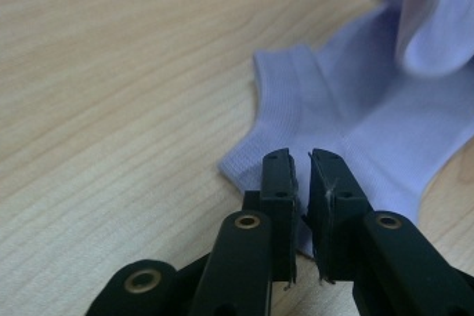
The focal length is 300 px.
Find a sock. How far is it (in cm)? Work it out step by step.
Location: (344, 105)
Edges: (257, 80), (461, 146)
Size in the image = sqrt((461 - 257)^2 + (146 - 80)^2) = 214 px
True size ≈ 9.7 cm
Depth = focal length * true size / size in the image = 300 * 9.7 / 214 = 13.6 cm
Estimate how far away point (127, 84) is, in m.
0.133
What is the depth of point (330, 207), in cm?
7.3
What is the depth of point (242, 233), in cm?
6.4
